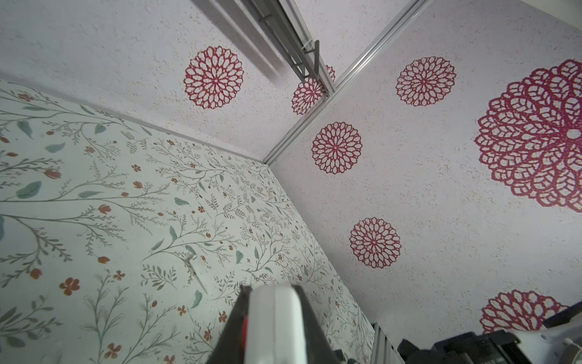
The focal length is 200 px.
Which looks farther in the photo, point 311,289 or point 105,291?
point 311,289

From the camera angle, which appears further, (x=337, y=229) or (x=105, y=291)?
(x=337, y=229)

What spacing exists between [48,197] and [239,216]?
342mm

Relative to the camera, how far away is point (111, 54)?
0.400m

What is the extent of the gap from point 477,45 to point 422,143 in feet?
1.063

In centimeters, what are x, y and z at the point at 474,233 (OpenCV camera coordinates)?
(62.1, 15.2, 62.6)

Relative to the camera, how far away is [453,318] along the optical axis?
63.2cm

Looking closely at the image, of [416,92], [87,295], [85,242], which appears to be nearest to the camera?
[87,295]

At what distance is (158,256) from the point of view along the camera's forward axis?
31.1 cm

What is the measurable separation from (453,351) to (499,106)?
73.1cm

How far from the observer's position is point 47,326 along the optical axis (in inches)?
7.52

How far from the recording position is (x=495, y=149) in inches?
24.40

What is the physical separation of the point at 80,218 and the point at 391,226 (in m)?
0.834

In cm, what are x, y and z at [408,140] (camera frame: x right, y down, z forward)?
(48.7, -13.6, 73.4)

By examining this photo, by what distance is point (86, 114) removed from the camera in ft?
1.246

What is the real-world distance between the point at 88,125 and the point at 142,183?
0.137 meters

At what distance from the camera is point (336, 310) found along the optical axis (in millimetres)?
578

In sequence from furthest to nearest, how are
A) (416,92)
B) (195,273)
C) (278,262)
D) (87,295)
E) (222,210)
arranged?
(416,92) → (278,262) → (222,210) → (195,273) → (87,295)

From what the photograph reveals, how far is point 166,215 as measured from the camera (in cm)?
36.9

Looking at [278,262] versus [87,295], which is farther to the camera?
[278,262]

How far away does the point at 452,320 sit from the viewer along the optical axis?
0.634 metres

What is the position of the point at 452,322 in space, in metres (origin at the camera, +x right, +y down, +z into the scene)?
(0.558, 0.414, 0.632)

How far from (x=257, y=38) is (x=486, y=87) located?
2.387 feet
